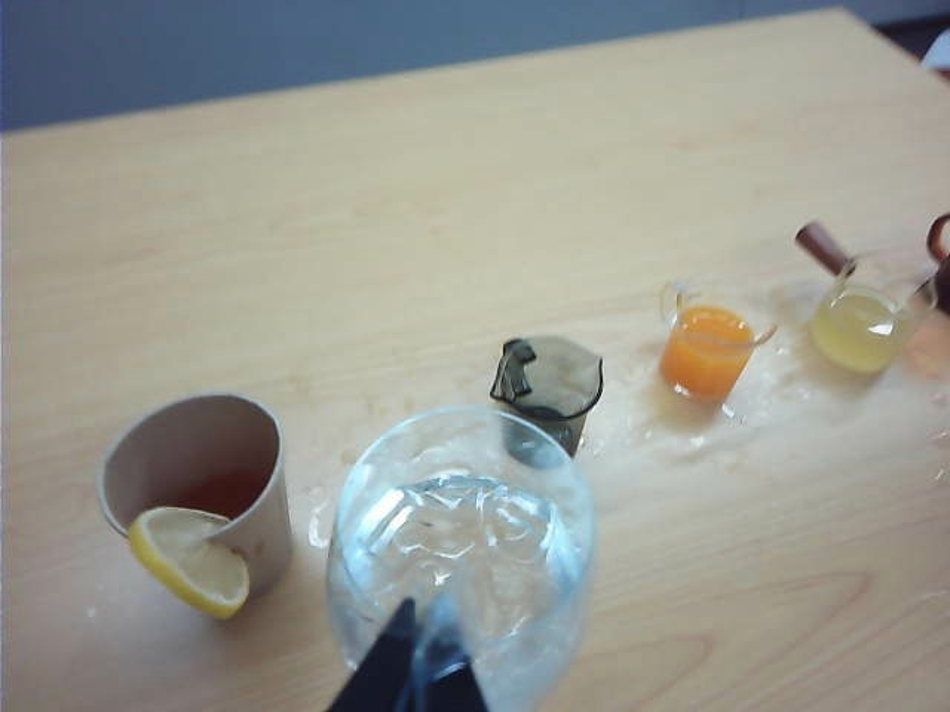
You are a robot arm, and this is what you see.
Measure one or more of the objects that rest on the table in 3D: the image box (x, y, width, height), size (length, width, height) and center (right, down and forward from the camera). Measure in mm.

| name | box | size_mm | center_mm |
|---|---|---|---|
| orange juice glass pitcher | [659, 280, 117, 120] | [112, 79, 52] | [158, -29, 453] |

